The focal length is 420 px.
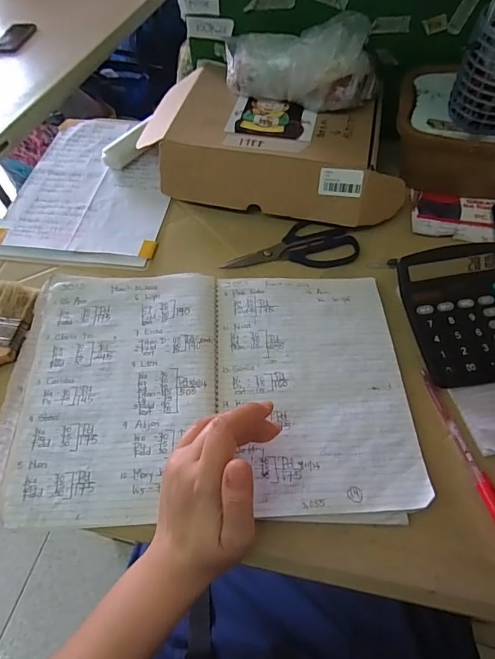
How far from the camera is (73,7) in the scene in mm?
1669

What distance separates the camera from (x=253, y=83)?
21.78 inches

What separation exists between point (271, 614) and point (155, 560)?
0.827 ft

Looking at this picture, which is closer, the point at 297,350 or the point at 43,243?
the point at 297,350

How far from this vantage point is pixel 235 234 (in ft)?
1.754

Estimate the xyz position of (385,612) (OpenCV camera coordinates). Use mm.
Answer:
(150, 309, 461)

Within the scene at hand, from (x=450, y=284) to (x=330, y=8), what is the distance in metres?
0.392

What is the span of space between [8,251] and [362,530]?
1.689 feet

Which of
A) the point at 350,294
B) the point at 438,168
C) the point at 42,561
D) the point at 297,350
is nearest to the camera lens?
the point at 297,350

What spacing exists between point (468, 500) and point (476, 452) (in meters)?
0.045

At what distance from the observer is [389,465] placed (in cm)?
36.7

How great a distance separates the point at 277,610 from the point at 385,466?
0.251 m

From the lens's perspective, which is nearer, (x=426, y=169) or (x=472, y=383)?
(x=472, y=383)

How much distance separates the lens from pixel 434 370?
1.343ft

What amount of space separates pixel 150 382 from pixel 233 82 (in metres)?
0.422

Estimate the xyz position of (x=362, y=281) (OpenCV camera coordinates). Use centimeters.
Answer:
(13.1, -5.4, 48.1)

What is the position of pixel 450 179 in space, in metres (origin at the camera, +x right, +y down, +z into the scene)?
(0.257, -0.190, 0.536)

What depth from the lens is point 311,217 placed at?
531mm

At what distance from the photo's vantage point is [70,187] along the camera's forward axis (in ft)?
1.954

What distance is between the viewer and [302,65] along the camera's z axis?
1.658 ft

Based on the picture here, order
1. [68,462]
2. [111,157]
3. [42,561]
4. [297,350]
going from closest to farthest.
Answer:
[68,462]
[297,350]
[111,157]
[42,561]

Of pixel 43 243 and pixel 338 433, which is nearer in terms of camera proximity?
pixel 338 433

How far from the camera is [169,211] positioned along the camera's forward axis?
0.564 m
